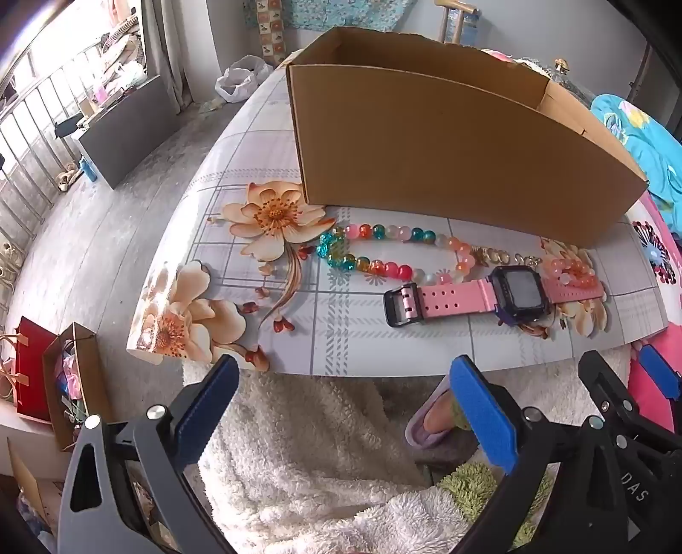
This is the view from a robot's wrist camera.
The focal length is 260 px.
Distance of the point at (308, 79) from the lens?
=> Approx. 103 mm.
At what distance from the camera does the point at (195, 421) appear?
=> Approx. 67 mm.
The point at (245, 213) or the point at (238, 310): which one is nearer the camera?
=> The point at (238, 310).
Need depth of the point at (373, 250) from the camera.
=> Approx. 176 mm.
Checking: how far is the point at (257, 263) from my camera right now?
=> Approx. 171 mm.
